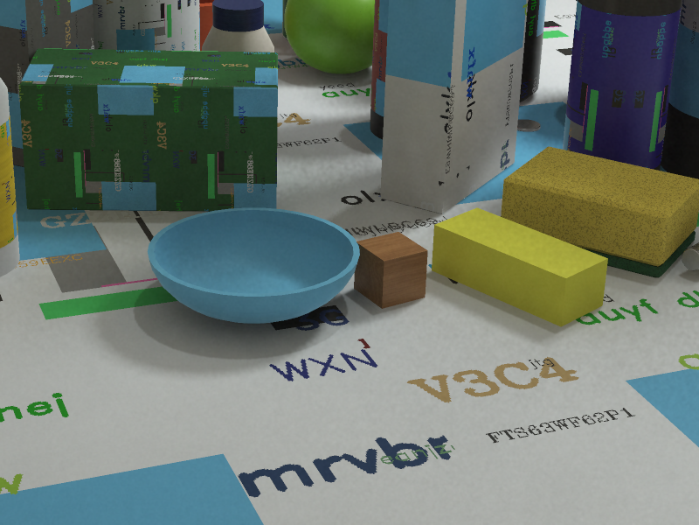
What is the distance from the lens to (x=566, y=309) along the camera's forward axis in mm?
689

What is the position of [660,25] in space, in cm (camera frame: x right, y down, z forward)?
(16.8, -12.8, 79.7)

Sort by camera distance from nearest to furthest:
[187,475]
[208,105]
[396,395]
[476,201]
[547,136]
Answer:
[187,475] < [396,395] < [208,105] < [476,201] < [547,136]

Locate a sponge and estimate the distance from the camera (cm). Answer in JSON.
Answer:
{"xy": [605, 207], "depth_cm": 74.1}

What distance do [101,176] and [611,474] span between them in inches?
13.45

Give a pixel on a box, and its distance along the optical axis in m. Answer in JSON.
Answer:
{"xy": [149, 129], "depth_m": 0.779}

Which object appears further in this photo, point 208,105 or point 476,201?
point 476,201

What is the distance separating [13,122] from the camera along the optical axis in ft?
2.757

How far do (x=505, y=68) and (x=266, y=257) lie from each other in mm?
196

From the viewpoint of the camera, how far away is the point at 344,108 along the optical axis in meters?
0.962

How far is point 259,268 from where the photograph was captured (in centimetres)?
72.8

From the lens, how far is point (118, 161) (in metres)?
0.785

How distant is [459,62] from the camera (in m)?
0.777

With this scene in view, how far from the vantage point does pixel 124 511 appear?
545 millimetres

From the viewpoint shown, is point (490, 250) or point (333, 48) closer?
point (490, 250)

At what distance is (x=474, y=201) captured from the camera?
2.708 ft

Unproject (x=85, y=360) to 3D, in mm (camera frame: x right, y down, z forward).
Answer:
(-116, 43, 647)

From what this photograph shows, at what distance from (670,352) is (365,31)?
0.396 m

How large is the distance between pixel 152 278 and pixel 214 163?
3.63 inches
